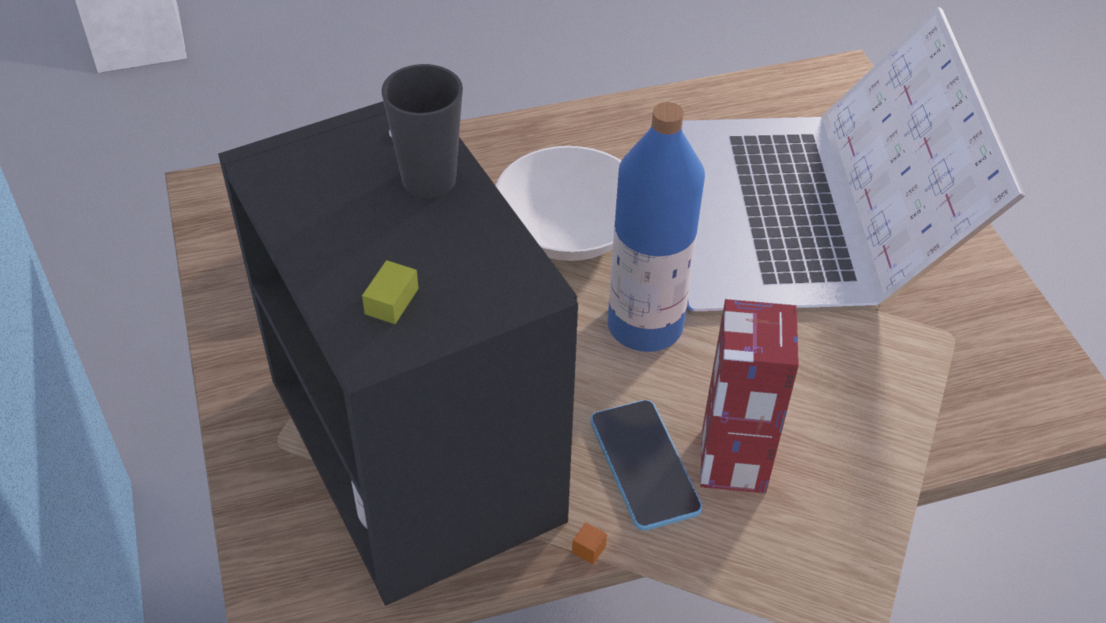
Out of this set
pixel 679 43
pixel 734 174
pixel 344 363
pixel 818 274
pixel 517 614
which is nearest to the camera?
pixel 344 363

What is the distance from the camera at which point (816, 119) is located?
1.69m

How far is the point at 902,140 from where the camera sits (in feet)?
5.06

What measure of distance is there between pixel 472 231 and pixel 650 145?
247 mm

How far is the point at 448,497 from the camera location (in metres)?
1.14

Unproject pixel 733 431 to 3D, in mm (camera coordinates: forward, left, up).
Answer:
(1238, -176, -117)

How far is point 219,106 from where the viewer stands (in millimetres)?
2707

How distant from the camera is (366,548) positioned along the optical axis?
124.4 cm

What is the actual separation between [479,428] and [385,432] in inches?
3.80

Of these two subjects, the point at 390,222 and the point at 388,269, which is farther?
the point at 390,222

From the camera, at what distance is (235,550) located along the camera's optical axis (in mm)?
1259

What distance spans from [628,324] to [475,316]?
0.41 metres

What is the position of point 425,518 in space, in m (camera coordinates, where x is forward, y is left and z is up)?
(1.147, 0.115, -0.186)

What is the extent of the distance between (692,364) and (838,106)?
1.531 ft

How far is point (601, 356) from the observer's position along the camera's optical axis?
4.694 feet

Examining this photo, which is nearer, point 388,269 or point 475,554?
point 388,269

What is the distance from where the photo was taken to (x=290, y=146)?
116.0cm
